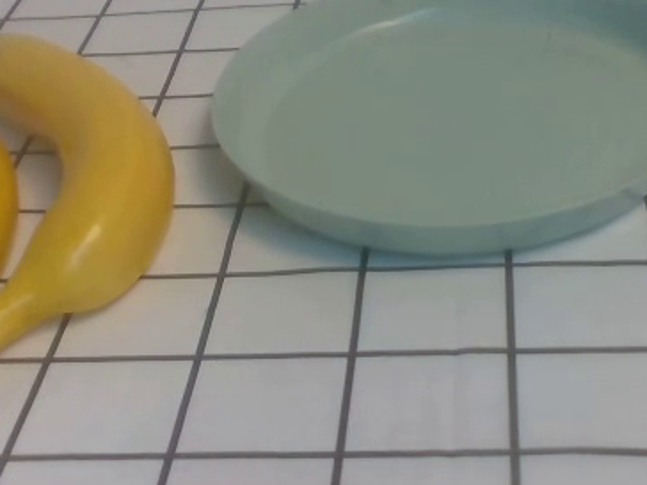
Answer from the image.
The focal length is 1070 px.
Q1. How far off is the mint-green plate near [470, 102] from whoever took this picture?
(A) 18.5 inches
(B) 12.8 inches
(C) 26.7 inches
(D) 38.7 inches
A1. A

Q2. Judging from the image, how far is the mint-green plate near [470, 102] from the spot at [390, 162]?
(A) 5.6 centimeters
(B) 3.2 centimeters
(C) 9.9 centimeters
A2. A

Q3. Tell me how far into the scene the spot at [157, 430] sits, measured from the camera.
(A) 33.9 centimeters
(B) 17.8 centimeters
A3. A

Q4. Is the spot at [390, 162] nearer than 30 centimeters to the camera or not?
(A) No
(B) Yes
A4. A

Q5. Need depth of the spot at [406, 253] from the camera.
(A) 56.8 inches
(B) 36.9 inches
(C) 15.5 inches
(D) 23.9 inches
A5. C

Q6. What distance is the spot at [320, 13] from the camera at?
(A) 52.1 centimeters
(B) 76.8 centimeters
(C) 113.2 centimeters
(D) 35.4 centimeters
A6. A

